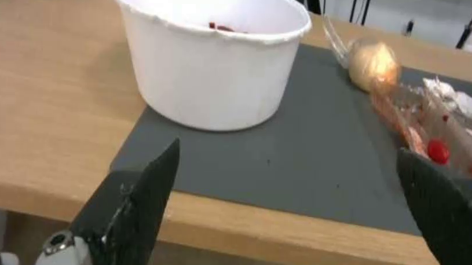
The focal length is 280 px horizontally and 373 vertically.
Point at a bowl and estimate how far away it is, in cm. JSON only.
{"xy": [210, 46], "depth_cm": 26.4}
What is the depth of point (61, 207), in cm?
23.7
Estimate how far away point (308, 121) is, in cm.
37.3
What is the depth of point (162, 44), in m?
0.27
